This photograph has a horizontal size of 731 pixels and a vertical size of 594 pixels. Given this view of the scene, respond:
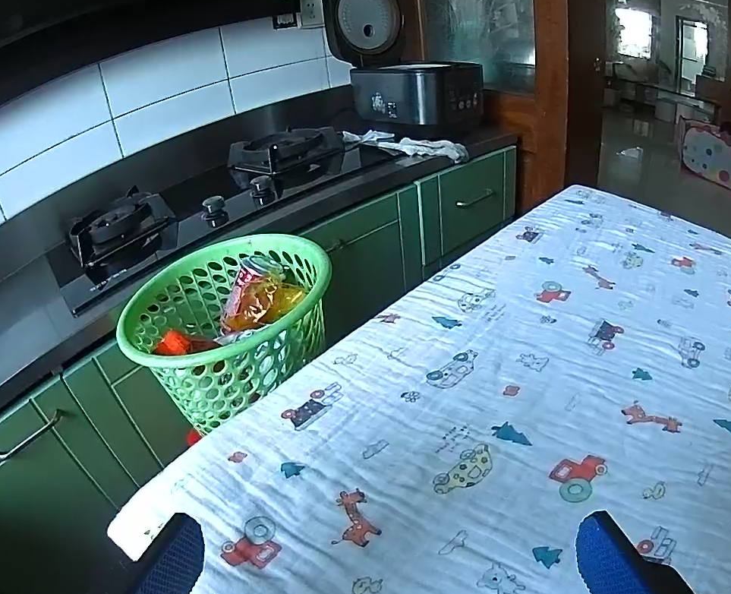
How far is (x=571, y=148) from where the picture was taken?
112.6 cm

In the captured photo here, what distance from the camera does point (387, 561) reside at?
0.824 feet

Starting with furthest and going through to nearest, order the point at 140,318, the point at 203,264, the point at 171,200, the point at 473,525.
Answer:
the point at 171,200
the point at 203,264
the point at 140,318
the point at 473,525

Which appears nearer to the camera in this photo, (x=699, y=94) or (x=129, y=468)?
(x=129, y=468)

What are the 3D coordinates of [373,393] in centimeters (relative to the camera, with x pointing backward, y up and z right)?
(-37.7, -7.9, 0.6)

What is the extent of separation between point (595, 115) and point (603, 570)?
1.382 metres

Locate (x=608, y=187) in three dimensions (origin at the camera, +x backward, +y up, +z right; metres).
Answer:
(-2.807, 0.806, 1.605)

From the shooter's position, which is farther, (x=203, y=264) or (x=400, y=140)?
(x=400, y=140)

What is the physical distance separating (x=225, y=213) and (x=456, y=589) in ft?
2.463

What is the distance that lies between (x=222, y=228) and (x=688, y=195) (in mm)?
3253

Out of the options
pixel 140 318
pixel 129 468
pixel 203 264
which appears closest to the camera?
pixel 140 318

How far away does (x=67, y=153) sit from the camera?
900 millimetres

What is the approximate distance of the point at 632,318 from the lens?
417 mm

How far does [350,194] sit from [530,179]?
0.616 metres

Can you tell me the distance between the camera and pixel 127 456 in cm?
69.0

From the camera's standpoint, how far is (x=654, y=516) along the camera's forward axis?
0.790ft

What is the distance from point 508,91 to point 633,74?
4.671m

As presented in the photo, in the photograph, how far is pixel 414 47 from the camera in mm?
1275

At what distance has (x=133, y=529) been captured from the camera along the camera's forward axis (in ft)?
0.958

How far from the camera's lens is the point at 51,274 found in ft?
2.572

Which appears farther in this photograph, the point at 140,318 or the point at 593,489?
the point at 140,318

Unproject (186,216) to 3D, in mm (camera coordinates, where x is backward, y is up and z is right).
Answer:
(-865, 167, -348)

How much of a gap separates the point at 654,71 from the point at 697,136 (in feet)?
5.886
